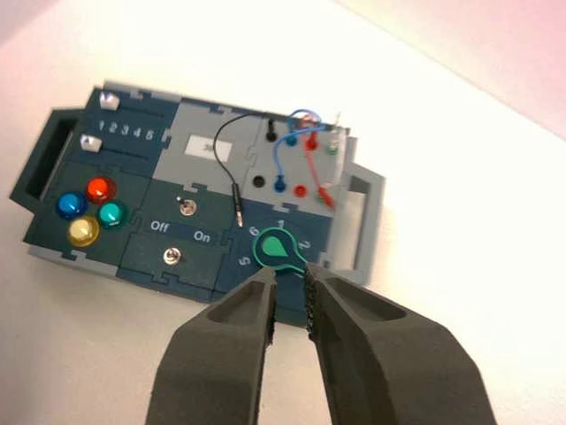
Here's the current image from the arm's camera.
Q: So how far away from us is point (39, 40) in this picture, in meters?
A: ~0.566 meters.
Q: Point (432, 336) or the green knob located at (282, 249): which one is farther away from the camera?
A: The green knob located at (282, 249).
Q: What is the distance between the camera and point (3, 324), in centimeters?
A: ~42.8 centimeters.
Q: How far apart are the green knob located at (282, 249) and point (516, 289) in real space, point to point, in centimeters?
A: ~29.6 centimeters.
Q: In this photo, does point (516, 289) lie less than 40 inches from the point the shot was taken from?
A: Yes.
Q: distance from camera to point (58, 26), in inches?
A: ~22.6 inches.
